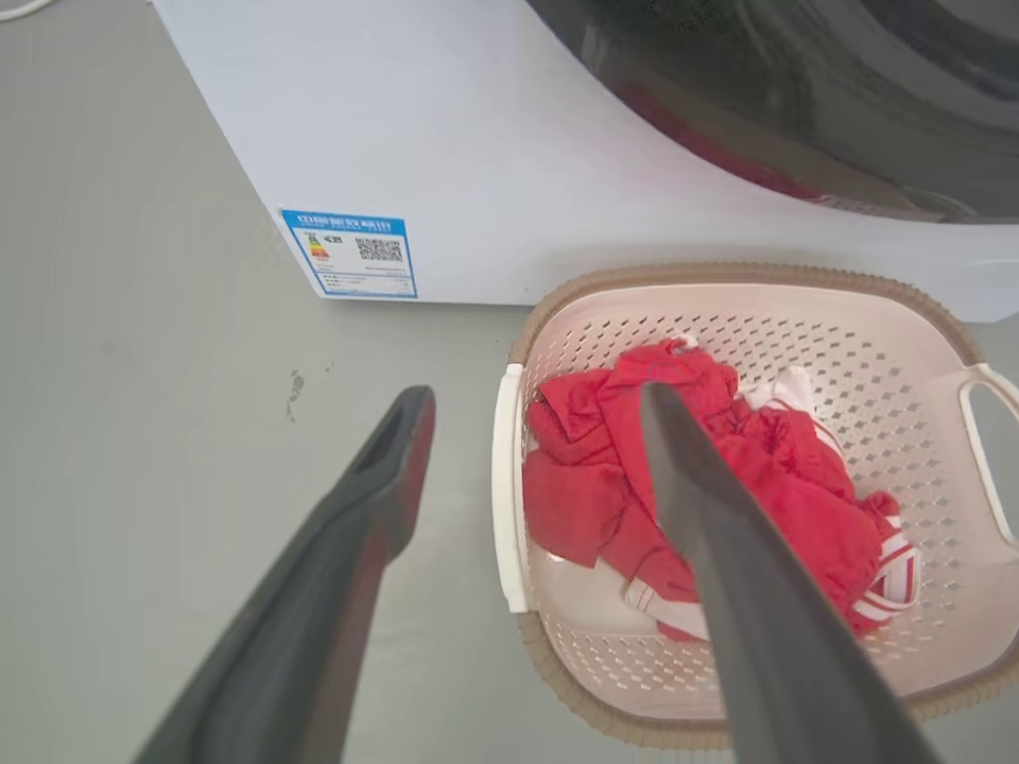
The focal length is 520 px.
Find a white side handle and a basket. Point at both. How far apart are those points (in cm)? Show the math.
White side handle: at (508, 510), depth ≈ 23.6 cm
Basket: at (848, 325), depth ≈ 36.7 cm
Gap across the image ≈ 24.8 cm
Depth gap = 36.7 - 23.6 = 13.1 cm
Distance = √(gap across the image² + depth gap²) = √(24.8² + 13.1²) = 28.0 cm
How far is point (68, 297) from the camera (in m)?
0.417
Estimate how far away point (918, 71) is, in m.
0.180
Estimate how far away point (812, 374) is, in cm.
42.0
